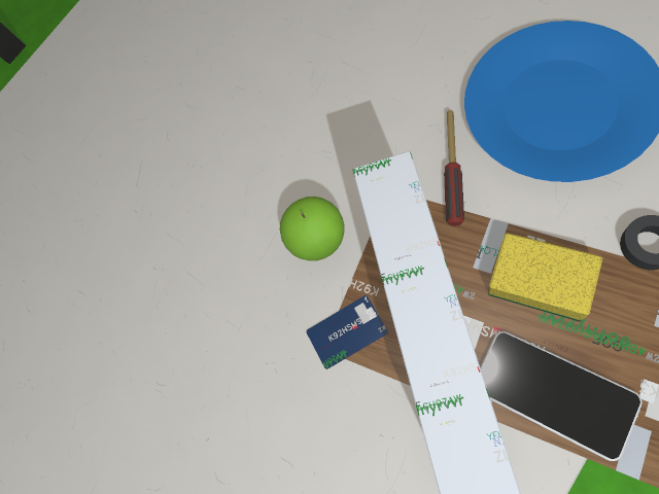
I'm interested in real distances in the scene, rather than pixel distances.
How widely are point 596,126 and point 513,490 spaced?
460 mm

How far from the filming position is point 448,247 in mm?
639

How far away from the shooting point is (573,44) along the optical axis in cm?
68.1

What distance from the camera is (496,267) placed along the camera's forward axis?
22.85 inches

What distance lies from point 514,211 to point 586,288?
0.421ft

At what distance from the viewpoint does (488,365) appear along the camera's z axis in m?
0.576

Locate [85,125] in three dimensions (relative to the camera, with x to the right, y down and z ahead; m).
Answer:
(-0.383, -0.192, 0.836)

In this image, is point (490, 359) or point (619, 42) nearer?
point (490, 359)

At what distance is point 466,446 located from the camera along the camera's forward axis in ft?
1.284

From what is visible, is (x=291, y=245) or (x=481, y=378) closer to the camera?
(x=481, y=378)

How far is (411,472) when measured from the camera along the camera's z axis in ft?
1.856

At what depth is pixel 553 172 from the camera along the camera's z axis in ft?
2.052

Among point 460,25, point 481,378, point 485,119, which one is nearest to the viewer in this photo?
point 481,378

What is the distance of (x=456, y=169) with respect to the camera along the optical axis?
0.648 m

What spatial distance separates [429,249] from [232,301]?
31.9 centimetres

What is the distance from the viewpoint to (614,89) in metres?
0.655

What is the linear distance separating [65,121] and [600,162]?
2.557ft

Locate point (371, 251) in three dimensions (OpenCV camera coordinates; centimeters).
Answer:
(5.2, 0.6, 65.9)

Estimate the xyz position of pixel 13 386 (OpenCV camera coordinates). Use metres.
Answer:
(-0.421, 0.186, 0.708)

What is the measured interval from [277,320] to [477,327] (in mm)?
238

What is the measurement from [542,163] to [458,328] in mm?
311

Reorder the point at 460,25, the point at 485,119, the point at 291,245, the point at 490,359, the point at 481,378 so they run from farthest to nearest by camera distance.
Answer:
the point at 460,25 → the point at 485,119 → the point at 291,245 → the point at 490,359 → the point at 481,378

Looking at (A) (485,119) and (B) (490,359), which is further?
(A) (485,119)
